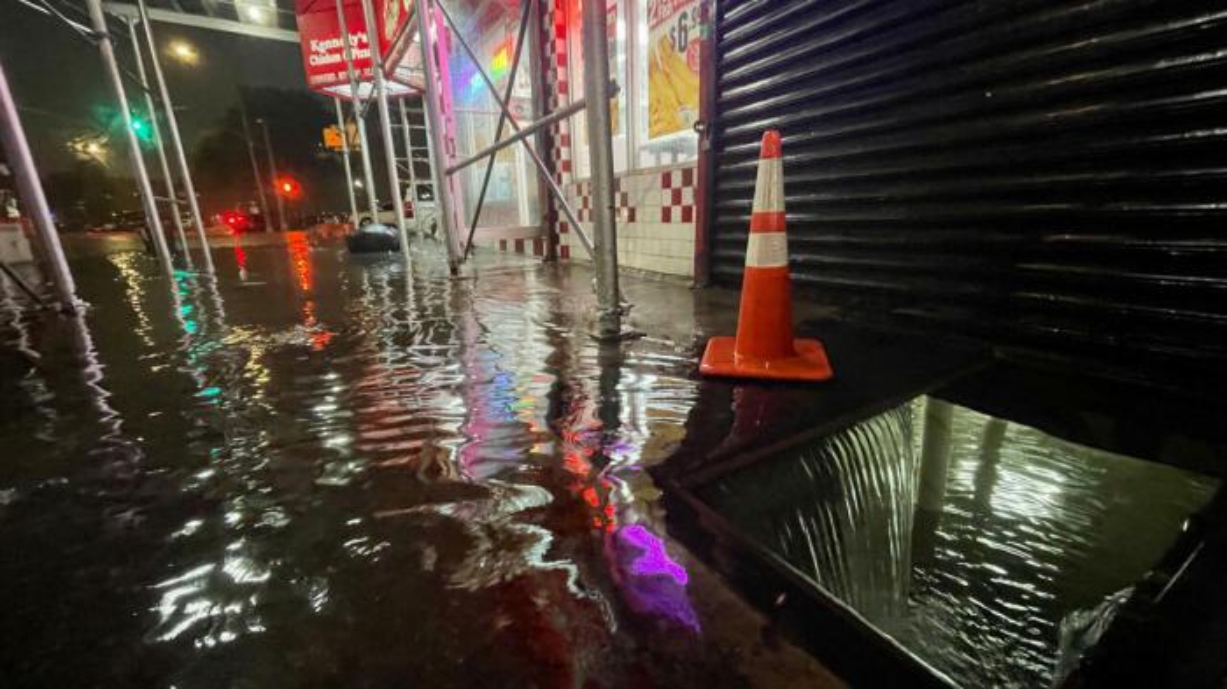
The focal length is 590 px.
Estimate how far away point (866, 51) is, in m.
2.04
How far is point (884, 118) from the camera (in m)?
2.04
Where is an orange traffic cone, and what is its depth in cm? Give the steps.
Location: (766, 295)
Edges: (765, 377), (768, 130)
Span in pixels = √((768 - 765)² + (377 - 130)²) = 247 px
Physical span ≈ 72.7 cm
Distance from the camera = focal length · physical span / span in pixels = 590 · 72.7 / 247 = 173.7 cm
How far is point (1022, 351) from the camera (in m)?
1.81
